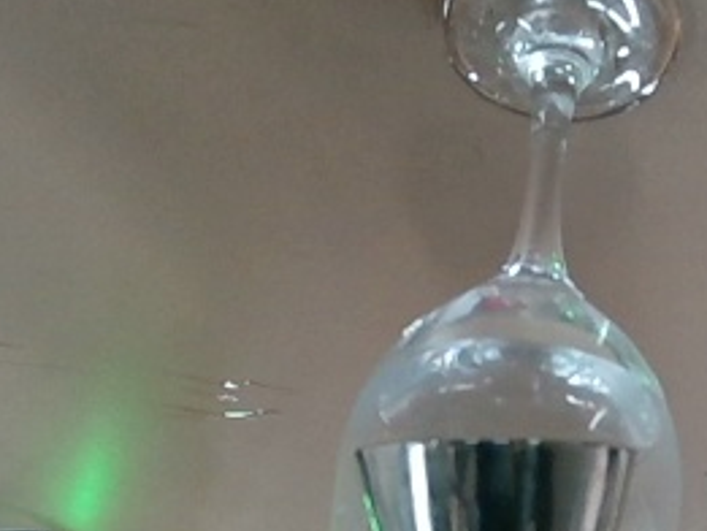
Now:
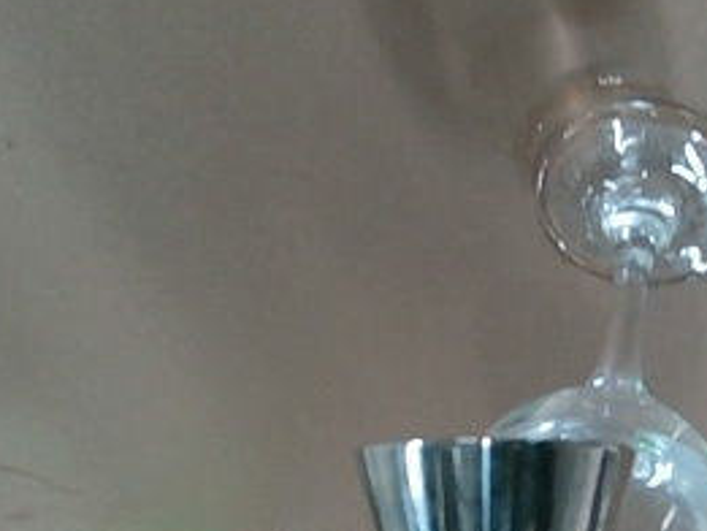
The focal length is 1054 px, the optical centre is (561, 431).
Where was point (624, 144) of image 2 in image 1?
out of view
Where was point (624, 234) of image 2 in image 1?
[539, 77]
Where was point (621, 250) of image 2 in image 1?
[538, 95]
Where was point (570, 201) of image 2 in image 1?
[479, 38]
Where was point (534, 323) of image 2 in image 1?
[458, 163]
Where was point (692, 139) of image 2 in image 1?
out of view
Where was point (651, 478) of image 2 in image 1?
[570, 384]
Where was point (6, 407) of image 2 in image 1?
out of view
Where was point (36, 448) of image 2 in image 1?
out of view
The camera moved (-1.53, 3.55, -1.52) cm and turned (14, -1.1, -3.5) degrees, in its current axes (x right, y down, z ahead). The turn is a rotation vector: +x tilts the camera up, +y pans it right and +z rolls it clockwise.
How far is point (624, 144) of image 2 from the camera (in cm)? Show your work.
Match in image 1: out of view, so can't triangulate
Depth by eye ≈ 31.5 cm
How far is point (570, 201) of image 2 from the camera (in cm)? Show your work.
Match in image 1: (479, 38)
Lens distortion: small
Corrected for the turn = (479, 38) rotated by (-14, 1.1, 3.5) degrees = (519, 309)
Disparity in y = 309 - 201 = 108 px
Pixels from centre = 309 - 431 = -122 px
Depth = (focal length · move down - pixels from centre · move ahead) / disparity = (1054 · 3.55 - (-122) · (-1.52)) / 108 = (3741.7 - 185.44) / 108 = 3556.26 / 108 = 32.9 cm
